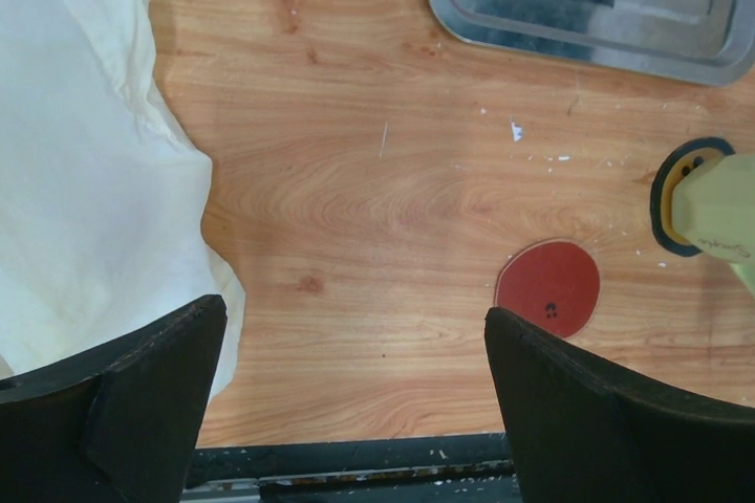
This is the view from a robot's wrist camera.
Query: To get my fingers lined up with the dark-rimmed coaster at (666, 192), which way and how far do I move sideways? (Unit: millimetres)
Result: 233mm to the right.
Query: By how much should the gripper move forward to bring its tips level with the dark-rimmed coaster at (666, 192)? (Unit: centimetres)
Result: 17.8cm.
